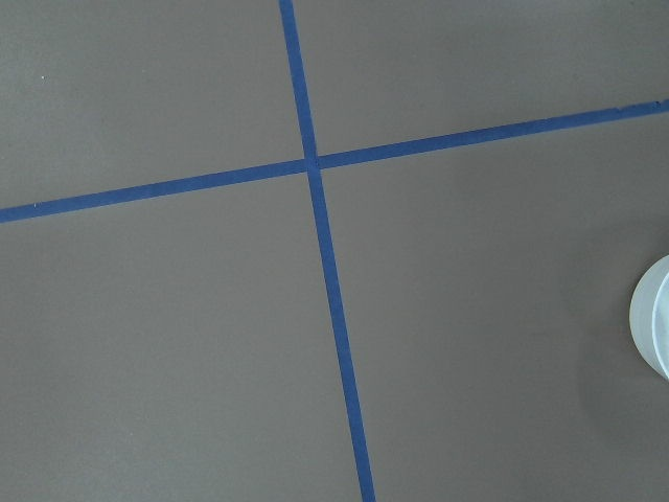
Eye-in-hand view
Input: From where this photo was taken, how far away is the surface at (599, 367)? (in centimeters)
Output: approx. 36.5 centimeters
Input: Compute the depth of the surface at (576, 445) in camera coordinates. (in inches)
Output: approx. 14.4 inches
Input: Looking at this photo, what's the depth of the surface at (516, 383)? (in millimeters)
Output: approx. 365 millimeters
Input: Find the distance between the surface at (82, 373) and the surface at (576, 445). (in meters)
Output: approx. 0.374 meters
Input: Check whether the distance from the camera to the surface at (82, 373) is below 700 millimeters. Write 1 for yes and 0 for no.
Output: 1
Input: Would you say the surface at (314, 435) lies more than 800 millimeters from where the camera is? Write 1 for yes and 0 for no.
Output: 0
